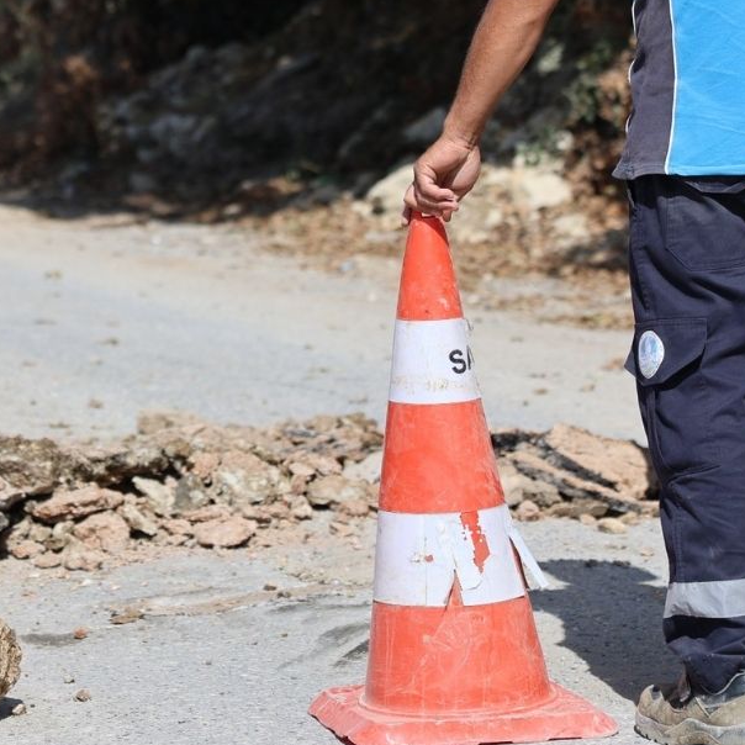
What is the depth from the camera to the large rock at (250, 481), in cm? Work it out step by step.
Opposite edges: (213, 478), (280, 478)
Real span across the view: about 18.4 cm
Span in the image = 280 - 213 = 67 px
Focal length: about 1840 px
Distance = focal length * real span / span in the image = 1840 * 18.4 / 67 = 505.3 cm
